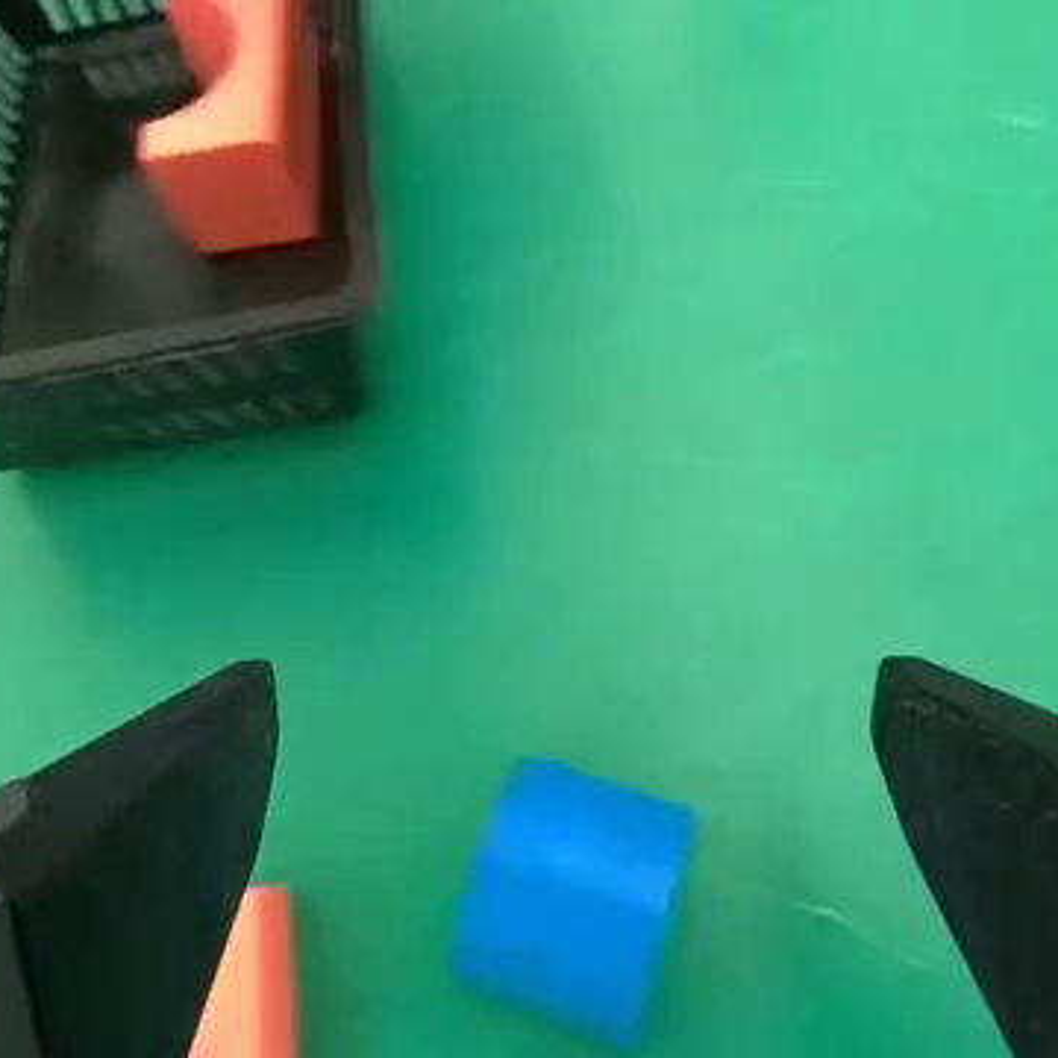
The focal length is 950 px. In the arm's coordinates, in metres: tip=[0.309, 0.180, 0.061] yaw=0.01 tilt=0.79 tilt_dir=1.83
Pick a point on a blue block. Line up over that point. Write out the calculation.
Blue block: at (571, 891)
Going straight down, the gripper lands at: (626, 776)
Gap right in the image ≈ -0.007 m
Gap up in the image ≈ -0.020 m
Image right, in the arm's axes = (cos(yaw), sin(yaw)) = (cos(0.01), sin(0.01)) = (1.000, 0.010)
Image up, in the arm's axes = (-sin(yaw), cos(yaw)) = (-0.010, 1.000)
Move = gap right · image right + gap up · image up = -0.007 · (1.000, 0.010) + (-0.020) · (-0.010, 1.000) = (-0.007, -0.020) m
Target = tip + move = (0.309, 0.180) + (-0.007, -0.020) = (0.302, 0.160) m
Distance to move = √((-0.007)² + (-0.020)²) = 0.021 m
Lined up to begin with (within 0.02 m)? 0.021 ≥ 0.02, so no
